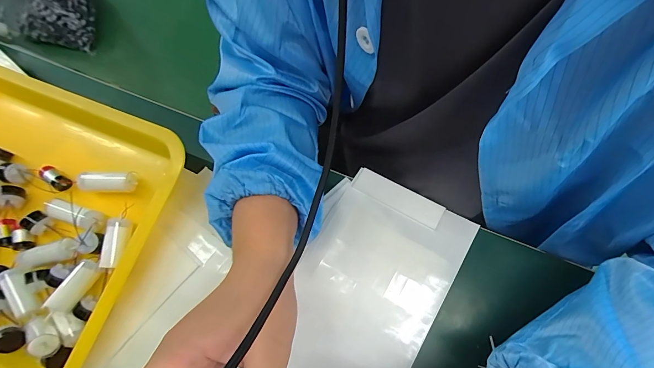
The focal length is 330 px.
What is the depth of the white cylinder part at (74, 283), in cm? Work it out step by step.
Endpoints: (96, 262), (50, 314)
True span ≈ 6.3 cm
Span in the image = √((96 - 50)² + (314 - 262)²) = 69 px
Distance = focal length · true span / span in the image = 330 · 6.3 / 69 = 30.1 cm
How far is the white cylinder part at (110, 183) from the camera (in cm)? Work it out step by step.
Endpoints: (76, 182), (137, 182)
True span ≈ 6.1 cm
Span in the image = 137 - 76 = 61 px
Distance = focal length · true span / span in the image = 330 · 6.1 / 61 = 33.0 cm
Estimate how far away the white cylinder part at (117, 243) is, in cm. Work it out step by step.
Endpoints: (121, 217), (110, 269)
True span ≈ 5.1 cm
Span in the image = √((121 - 110)² + (269 - 217)²) = 53 px
Distance = focal length · true span / span in the image = 330 · 5.1 / 53 = 31.8 cm
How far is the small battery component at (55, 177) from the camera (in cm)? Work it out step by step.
Endpoints: (40, 168), (68, 189)
True span ≈ 3.6 cm
Span in the image = √((68 - 40)² + (189 - 168)²) = 35 px
Distance = focal length · true span / span in the image = 330 · 3.6 / 35 = 33.9 cm
